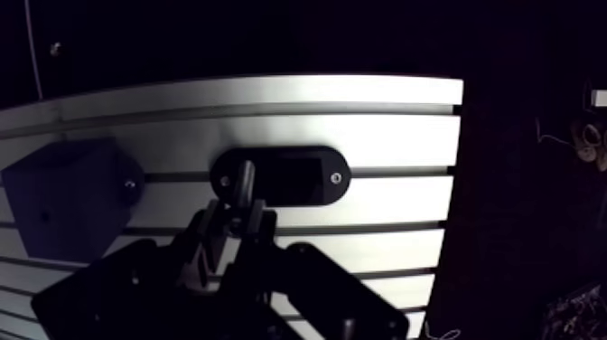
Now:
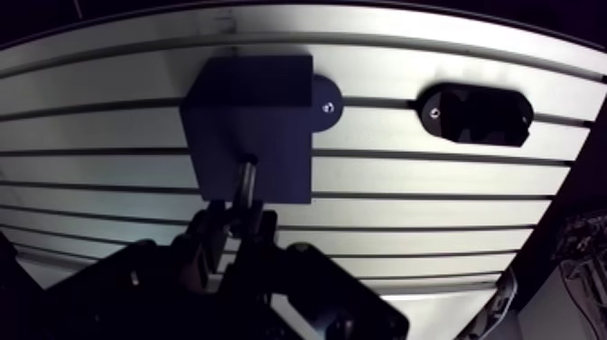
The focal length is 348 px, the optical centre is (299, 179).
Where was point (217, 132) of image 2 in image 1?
[21, 192]
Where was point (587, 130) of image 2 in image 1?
[449, 178]
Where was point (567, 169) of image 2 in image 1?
[441, 231]
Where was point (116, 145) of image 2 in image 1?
[2, 219]
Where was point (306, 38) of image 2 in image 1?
[109, 121]
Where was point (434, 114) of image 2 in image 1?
[224, 182]
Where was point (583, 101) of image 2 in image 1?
[430, 143]
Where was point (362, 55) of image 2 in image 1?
[152, 132]
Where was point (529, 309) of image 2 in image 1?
out of view
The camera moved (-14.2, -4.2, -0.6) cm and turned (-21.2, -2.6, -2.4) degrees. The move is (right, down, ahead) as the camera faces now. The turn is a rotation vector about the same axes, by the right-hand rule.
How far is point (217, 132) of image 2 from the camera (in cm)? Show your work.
In image 1: (21, 192)
Lens distortion: too large to triangulate
Depth ≈ 19.2 cm
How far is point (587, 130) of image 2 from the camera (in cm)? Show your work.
In image 1: (449, 178)
Lens distortion: too large to triangulate
Depth ≈ 24.9 cm
